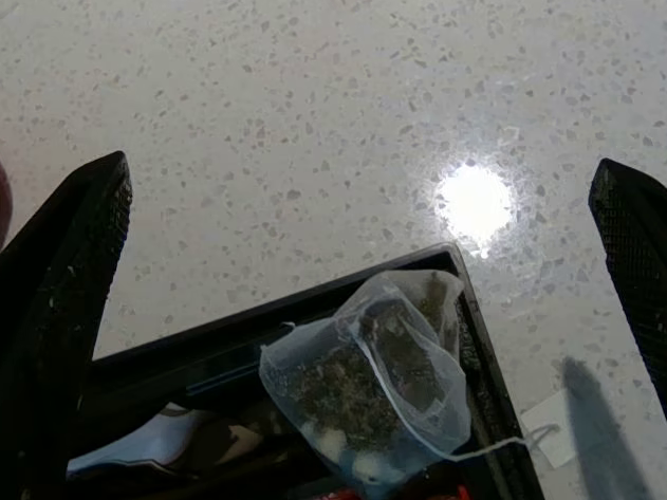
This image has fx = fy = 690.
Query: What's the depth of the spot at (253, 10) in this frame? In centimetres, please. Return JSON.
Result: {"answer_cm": 28.6}
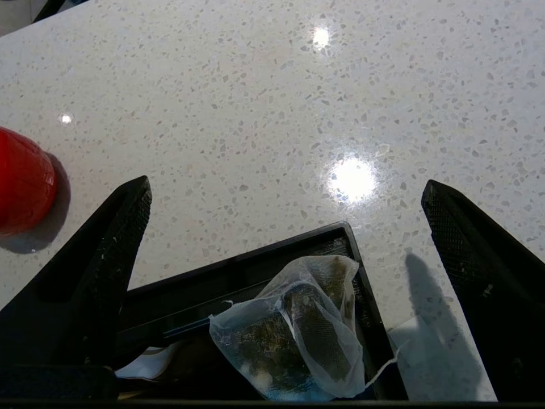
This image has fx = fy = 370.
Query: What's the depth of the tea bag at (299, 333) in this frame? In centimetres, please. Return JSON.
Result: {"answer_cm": 10.5}
